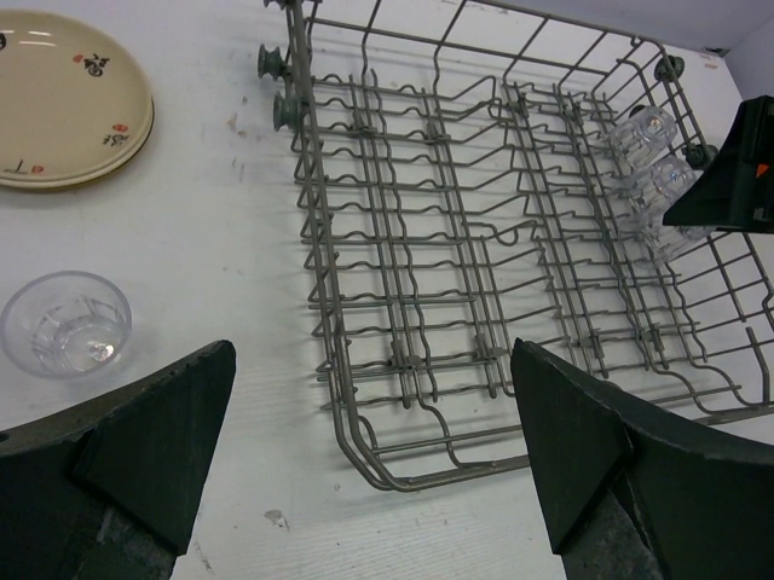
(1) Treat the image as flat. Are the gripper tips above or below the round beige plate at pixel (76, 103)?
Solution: below
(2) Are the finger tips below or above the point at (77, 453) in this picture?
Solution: above
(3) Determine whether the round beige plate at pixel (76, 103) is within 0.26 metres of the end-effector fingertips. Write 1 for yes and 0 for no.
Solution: 0
